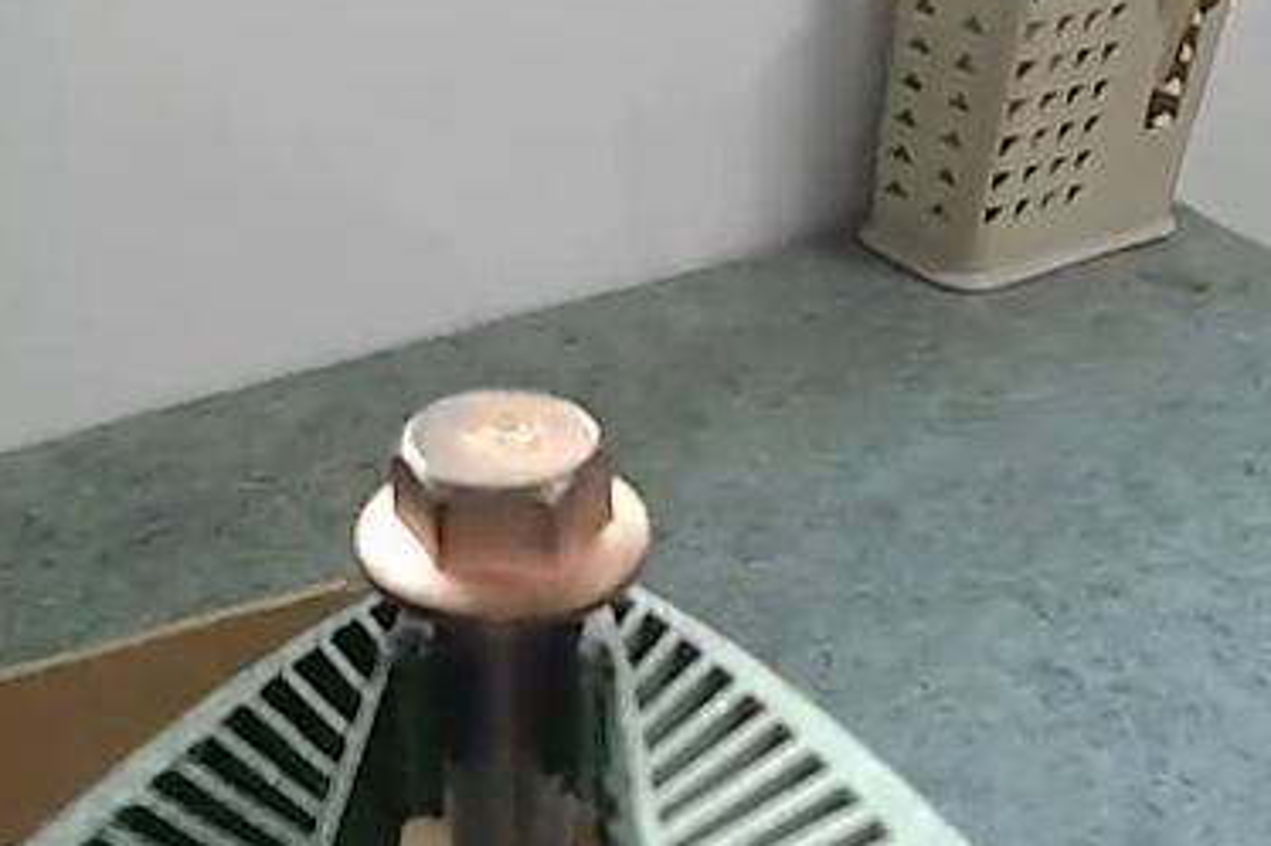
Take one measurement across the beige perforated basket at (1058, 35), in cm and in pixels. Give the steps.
True size ≈ 12.9 cm
Edges: (891, 53), (1201, 94)
Size in pixels = √((1201 − 891)² + (94 − 53)²) = 313 px
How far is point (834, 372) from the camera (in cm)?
55.6
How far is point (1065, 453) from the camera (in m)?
0.518
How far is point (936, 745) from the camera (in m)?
0.396
